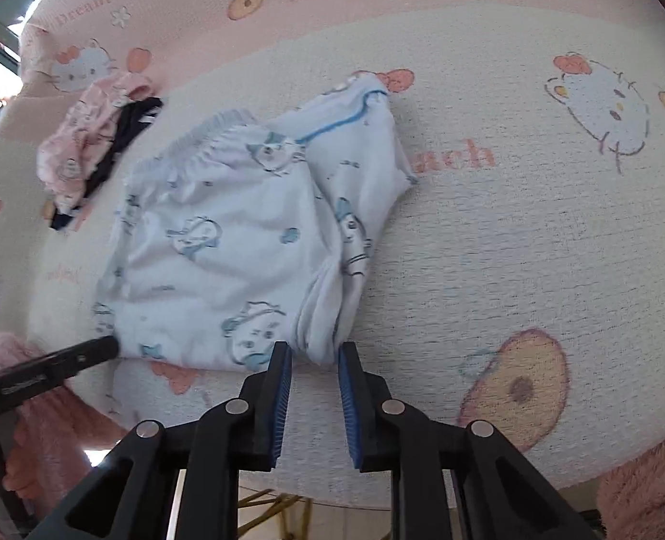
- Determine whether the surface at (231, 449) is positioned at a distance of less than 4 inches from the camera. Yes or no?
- Yes.
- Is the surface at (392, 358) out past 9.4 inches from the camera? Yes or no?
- No.
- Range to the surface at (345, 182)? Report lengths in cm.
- 14.3 centimeters.
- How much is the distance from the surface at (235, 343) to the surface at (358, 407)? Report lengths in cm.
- 8.5 centimeters.
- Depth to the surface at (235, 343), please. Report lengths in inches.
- 5.5 inches.
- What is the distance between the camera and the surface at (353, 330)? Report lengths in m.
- 0.135 meters.
